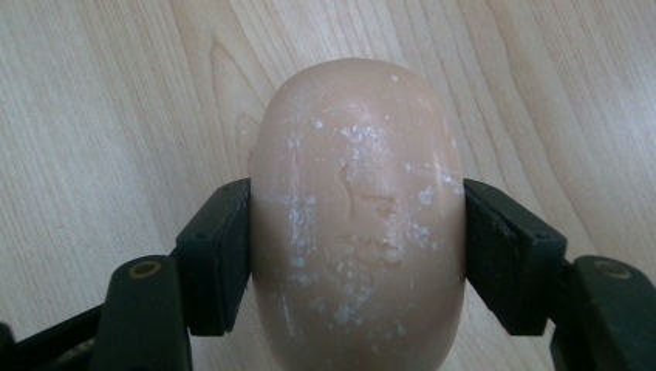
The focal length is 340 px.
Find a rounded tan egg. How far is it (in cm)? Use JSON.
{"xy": [358, 197], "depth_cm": 6.9}
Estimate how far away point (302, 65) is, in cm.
13.5
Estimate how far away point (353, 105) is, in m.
0.07
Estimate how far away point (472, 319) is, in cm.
13.4
